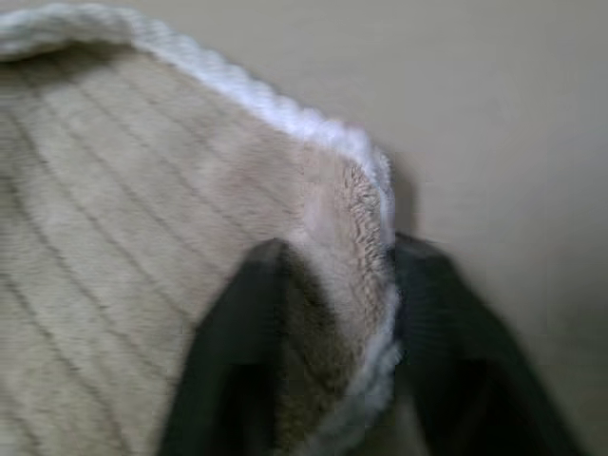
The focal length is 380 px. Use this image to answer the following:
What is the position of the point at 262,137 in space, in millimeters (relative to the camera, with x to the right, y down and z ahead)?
(-11, -28, 114)

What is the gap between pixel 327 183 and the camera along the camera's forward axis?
10.0 centimetres

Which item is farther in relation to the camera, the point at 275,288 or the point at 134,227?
the point at 134,227

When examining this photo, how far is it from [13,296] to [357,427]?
0.090 m

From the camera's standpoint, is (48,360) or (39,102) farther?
(39,102)

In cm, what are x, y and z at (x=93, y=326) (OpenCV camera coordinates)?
(-4.9, 2.3, 8.8)

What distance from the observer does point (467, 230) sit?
0.102 meters

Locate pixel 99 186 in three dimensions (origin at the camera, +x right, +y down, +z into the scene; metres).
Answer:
(-0.058, -0.012, 0.109)

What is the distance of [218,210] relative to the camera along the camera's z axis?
0.104 meters

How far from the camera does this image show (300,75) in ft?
0.436

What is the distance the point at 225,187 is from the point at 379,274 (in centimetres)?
5.1

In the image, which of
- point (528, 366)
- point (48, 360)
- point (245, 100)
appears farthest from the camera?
point (245, 100)

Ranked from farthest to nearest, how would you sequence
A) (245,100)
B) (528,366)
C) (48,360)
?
(245,100) > (48,360) > (528,366)

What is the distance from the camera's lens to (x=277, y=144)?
0.112m

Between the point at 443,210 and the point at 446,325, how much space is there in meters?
0.048

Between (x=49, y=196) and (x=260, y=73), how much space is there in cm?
8.0

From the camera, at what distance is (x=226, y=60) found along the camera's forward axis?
0.460ft

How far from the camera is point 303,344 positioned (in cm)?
8.6

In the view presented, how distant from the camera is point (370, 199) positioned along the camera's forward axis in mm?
90

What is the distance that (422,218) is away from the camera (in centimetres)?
10.6

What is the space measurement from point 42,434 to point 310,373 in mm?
57

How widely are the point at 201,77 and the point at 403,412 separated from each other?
0.114 m

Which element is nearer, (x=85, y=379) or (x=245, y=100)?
(x=85, y=379)
